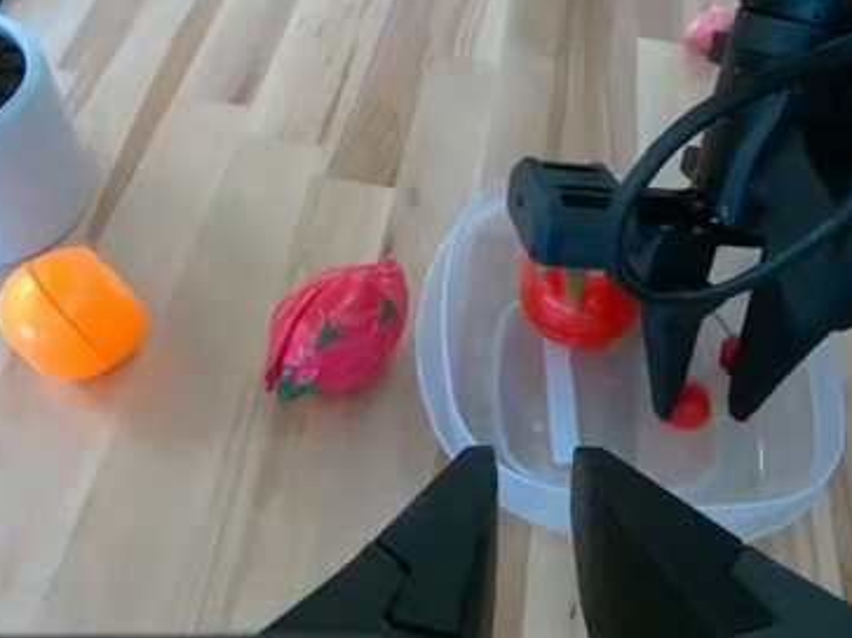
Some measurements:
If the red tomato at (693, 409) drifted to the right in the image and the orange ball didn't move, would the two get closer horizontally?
no
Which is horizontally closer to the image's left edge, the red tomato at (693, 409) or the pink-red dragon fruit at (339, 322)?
the pink-red dragon fruit
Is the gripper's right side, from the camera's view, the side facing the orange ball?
no
